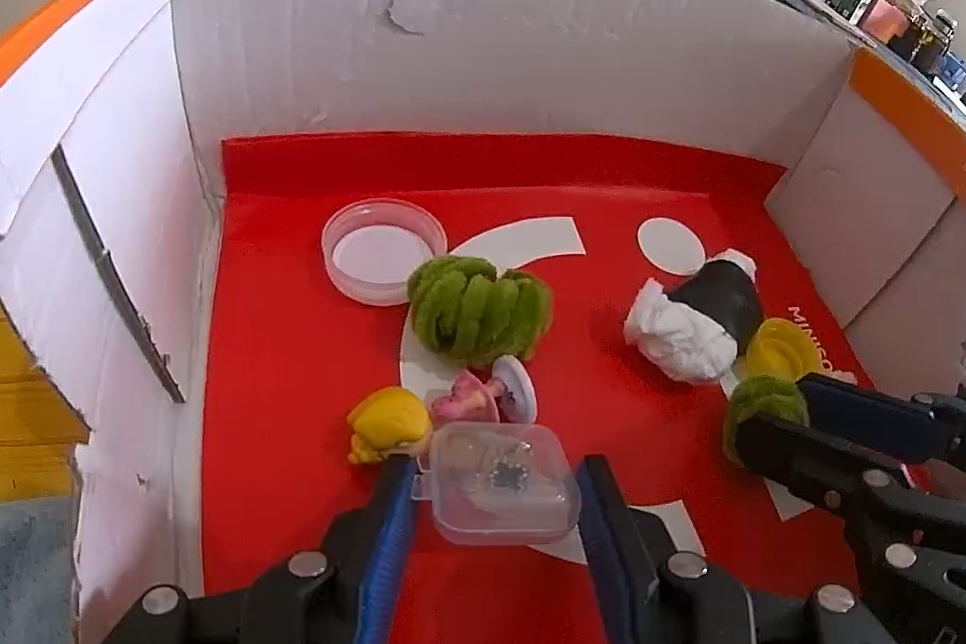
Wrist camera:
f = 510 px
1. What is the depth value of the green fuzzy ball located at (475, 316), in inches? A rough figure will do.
5
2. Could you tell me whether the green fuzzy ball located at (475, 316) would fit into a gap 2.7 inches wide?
Yes.
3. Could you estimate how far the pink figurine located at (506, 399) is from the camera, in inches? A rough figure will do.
5
